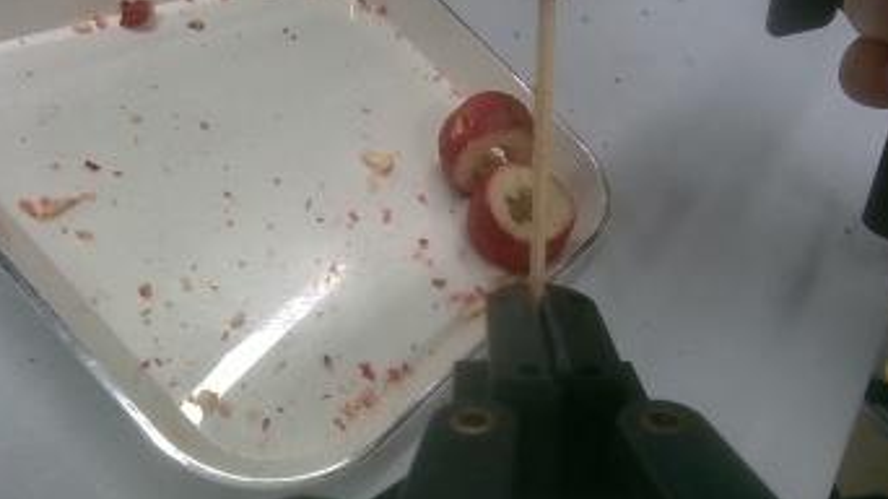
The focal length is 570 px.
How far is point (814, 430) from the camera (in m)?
0.20
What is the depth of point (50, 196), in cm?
13.1
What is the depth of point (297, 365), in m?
0.14
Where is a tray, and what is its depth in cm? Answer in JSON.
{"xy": [255, 276], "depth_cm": 14.1}
